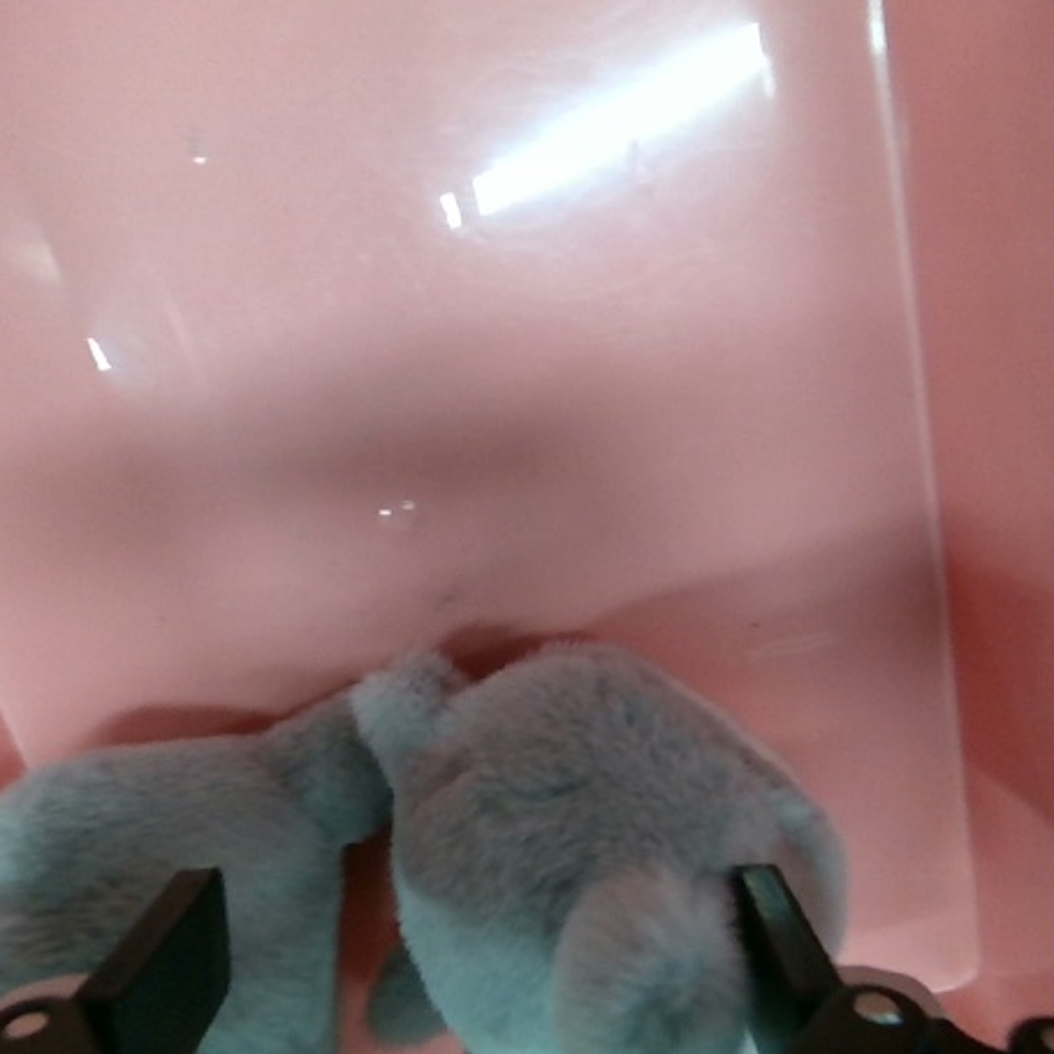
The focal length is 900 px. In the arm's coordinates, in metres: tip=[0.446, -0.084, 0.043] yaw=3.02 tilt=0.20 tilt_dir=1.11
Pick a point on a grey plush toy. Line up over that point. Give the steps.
Grey plush toy: pixel (580, 895)
Spot straight below the gripper: (479, 885)
Gap right in the picture ≈ 0.018 m
Gap up in the picture ≈ 0.014 m
Picture right, in the arm's axes = (cos(yaw), sin(yaw)) = (cos(3.02), sin(3.02)) = (-0.993, 0.121)
Picture up, in the arm's axes = (-sin(yaw), cos(yaw)) = (-0.121, -0.993)
Move = gap right · picture right + gap up · picture up = 0.018 · (-0.993, 0.121) + 0.014 · (-0.121, -0.993) = (-0.020, -0.012) m
Target = tip + move = (0.446, -0.084) + (-0.020, -0.012) = (0.426, -0.096) m
Distance to move = √((-0.020)² + (-0.012)²) = 0.023 m
Lined up to begin with (within 0.02 m)? 0.023 ≥ 0.02, so no
